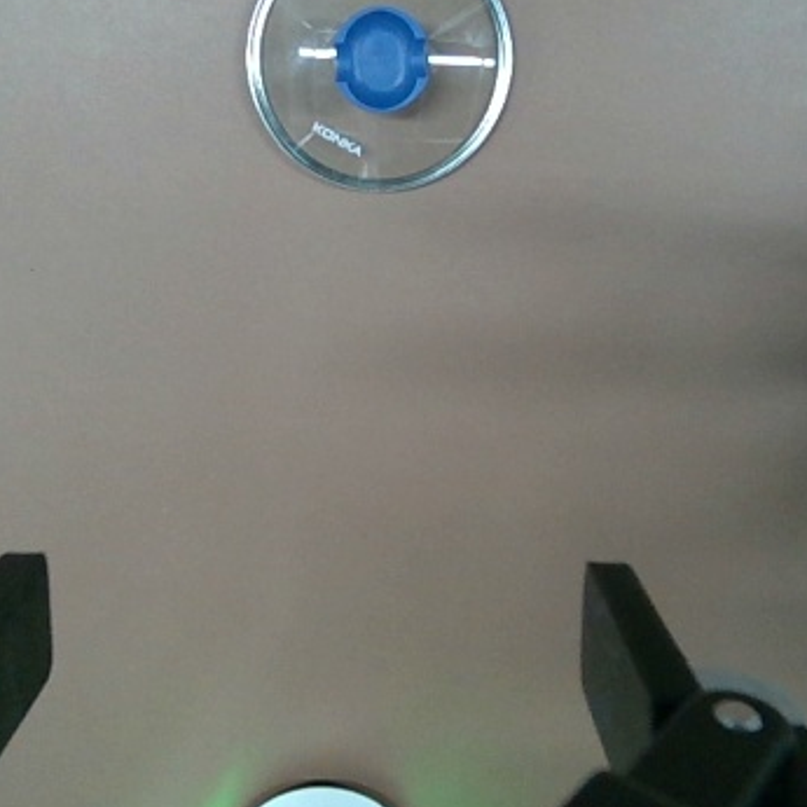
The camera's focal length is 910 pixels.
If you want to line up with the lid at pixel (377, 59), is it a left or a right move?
right
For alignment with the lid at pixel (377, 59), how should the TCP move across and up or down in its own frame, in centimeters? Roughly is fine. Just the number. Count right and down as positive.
(1, -16)
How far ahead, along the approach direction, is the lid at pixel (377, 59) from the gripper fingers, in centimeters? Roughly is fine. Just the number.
40
